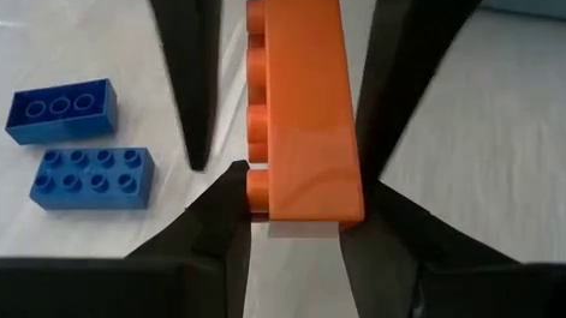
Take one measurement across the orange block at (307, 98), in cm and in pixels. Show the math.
True span ≈ 2.4 cm
Edges: (250, 98), (350, 98)
Span in pixels = 350 - 250 = 100 px
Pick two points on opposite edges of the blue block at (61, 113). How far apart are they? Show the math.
True span ≈ 3.7 cm
Edges: (57, 87), (65, 139)
Span in pixels = sqrt((65 - 57)^2 + (139 - 87)^2) = 53 px
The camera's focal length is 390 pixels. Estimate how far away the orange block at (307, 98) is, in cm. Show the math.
Depth = focal length * true span / span in pixels = 390 * 2.4 / 100 = 9.4 cm
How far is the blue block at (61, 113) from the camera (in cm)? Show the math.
Depth = focal length * true span / span in pixels = 390 * 3.7 / 53 = 27.2 cm
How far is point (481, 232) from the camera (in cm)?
21.7
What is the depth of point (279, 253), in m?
0.215
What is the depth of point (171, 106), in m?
0.280
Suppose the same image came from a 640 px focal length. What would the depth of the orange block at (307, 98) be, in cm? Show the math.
Depth = focal length * true span / span in pixels = 640 * 2.4 / 100 = 15.4 cm
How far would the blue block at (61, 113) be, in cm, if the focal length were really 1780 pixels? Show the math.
Depth = focal length * true span / span in pixels = 1780 * 3.7 / 53 = 124.3 cm
